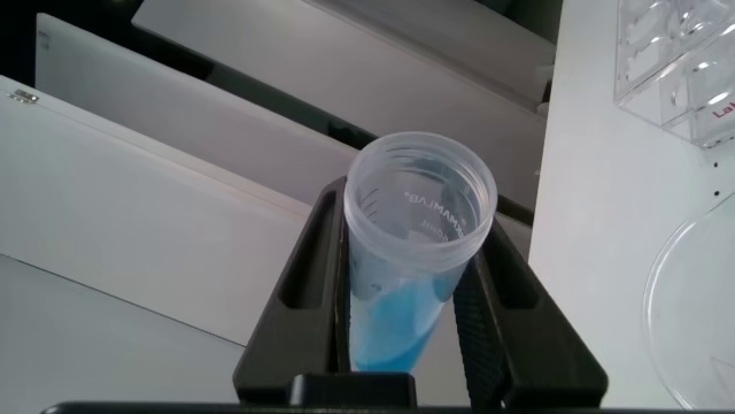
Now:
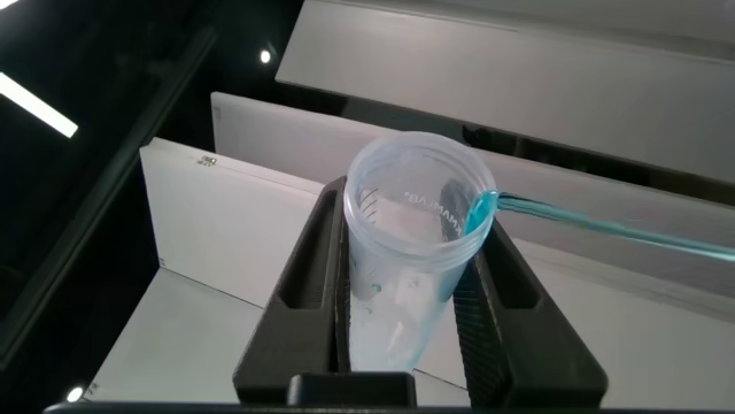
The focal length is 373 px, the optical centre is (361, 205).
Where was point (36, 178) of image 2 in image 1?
out of view
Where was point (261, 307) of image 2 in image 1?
[79, 284]
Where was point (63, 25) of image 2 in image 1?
out of view
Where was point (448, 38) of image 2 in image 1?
[330, 32]
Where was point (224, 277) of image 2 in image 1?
[29, 245]
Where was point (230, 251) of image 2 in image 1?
[43, 213]
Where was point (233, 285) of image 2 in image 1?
[42, 256]
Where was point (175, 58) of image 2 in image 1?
out of view
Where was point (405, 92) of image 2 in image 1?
[281, 74]
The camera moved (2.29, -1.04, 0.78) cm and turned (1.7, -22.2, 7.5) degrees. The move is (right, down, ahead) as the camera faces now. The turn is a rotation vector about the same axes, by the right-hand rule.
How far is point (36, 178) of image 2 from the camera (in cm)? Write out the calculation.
Match in image 1: out of view, so can't triangulate
Depth ≈ 169.4 cm
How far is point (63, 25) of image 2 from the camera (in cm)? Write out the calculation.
Match in image 1: out of view, so can't triangulate
Depth ≈ 158.5 cm
